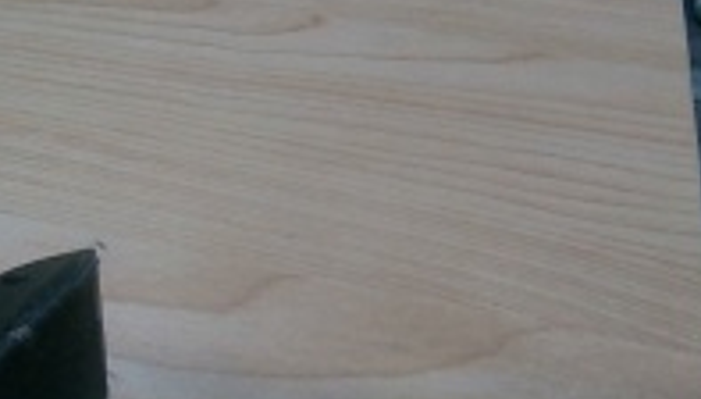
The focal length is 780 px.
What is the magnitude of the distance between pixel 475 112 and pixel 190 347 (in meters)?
0.100

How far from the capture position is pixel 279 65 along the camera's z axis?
0.219 meters

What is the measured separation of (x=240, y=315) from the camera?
0.159m

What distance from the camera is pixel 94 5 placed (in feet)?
0.772

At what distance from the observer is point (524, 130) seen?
0.668 ft

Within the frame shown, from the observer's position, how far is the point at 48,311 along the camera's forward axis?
7.8 centimetres

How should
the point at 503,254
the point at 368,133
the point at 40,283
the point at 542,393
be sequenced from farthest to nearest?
1. the point at 368,133
2. the point at 503,254
3. the point at 542,393
4. the point at 40,283

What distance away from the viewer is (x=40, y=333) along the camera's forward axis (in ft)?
0.252

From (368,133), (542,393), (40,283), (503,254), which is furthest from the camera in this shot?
(368,133)

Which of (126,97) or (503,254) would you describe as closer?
(503,254)

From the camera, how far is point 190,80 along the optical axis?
0.213m

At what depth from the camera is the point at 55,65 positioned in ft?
0.704

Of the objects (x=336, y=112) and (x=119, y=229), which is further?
(x=336, y=112)

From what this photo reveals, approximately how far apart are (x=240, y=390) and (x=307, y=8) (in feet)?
0.432

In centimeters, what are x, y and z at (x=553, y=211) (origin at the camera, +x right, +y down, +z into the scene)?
(4.8, 0.3, 18.4)

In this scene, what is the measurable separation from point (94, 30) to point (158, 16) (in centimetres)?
1.9

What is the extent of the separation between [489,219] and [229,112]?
0.240 feet

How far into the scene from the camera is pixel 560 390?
0.492ft

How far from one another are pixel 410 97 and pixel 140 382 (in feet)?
0.347

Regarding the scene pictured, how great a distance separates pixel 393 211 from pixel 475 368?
0.045 meters

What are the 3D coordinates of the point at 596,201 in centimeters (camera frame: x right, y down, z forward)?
(5.9, 0.1, 18.7)

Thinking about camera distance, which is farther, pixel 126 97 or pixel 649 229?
pixel 126 97

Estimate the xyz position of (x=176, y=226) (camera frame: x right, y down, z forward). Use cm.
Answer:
(-4.0, 0.6, 17.6)
